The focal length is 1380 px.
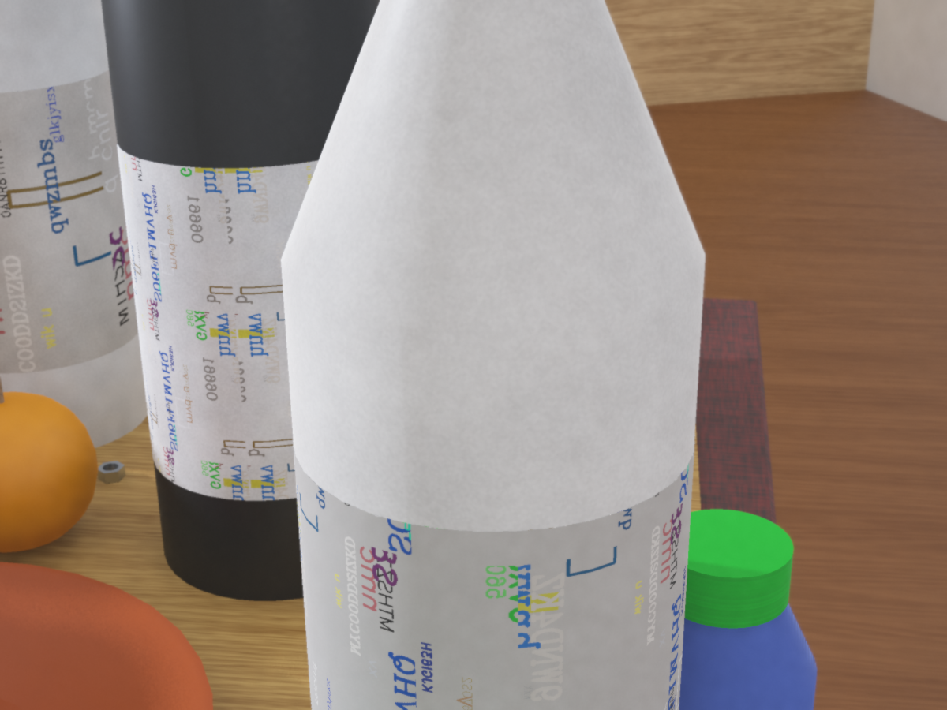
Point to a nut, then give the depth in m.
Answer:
(111, 472), 0.557 m

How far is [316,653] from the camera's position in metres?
0.26

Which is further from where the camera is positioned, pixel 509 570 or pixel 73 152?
pixel 73 152

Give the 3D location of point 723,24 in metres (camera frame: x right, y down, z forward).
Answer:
(0.778, -1.029, 4.285)

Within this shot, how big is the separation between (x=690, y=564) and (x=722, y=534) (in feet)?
0.05

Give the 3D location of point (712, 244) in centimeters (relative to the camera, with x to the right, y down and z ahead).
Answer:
(53.2, -24.7, 306.5)

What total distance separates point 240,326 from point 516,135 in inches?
9.45

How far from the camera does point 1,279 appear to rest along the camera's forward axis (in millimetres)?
547

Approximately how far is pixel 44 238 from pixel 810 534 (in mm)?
1532

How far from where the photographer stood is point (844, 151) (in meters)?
3.79

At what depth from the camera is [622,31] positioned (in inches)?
165.59

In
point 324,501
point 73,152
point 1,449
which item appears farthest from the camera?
point 73,152

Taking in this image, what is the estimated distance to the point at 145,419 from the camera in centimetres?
61.4

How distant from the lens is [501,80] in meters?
0.21

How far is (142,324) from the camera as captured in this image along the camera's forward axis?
46.2 centimetres

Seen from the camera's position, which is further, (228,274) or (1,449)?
(1,449)

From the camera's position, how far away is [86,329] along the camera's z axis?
1.868 feet

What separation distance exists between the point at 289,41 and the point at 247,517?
0.528 ft
